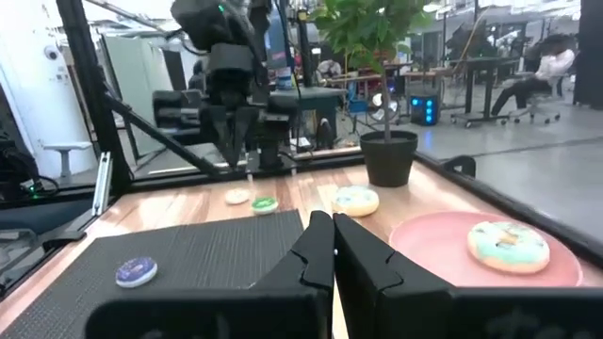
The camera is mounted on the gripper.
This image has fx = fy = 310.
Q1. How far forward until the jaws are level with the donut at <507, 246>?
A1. 19.6 centimetres

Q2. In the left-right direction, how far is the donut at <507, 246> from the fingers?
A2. 22.0 centimetres right

